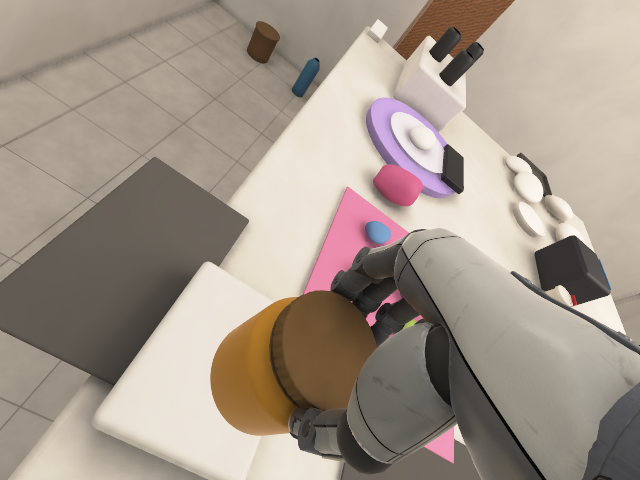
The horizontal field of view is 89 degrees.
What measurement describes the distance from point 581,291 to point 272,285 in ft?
3.32

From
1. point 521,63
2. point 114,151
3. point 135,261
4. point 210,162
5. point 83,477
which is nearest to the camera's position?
point 83,477

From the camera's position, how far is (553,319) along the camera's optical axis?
0.07 m

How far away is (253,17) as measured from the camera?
2229 millimetres

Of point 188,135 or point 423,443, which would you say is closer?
point 423,443

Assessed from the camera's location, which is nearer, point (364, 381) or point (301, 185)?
point (364, 381)

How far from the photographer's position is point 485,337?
7.8 centimetres

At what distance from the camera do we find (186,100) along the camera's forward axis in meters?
1.66

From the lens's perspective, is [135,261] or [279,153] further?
[279,153]

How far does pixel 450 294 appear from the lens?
0.10 meters

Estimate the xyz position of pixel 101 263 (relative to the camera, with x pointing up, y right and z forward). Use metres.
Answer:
(-0.029, -0.271, 0.406)

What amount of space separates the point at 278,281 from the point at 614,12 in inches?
92.10

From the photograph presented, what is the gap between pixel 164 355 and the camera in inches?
13.52

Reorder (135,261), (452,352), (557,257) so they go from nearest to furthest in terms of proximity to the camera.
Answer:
(452,352), (135,261), (557,257)

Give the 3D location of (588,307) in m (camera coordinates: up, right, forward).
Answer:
(-0.249, 0.992, 1.210)

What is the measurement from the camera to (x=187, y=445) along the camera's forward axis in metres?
0.32

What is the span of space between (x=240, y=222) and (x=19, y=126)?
118.2 cm

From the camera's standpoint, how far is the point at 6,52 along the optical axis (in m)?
1.15

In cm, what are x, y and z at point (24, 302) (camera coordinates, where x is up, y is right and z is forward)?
(-6.7, -31.5, 34.9)

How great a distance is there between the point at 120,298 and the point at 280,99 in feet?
6.42

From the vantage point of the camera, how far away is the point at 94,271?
39.8 cm

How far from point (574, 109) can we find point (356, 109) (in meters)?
1.88
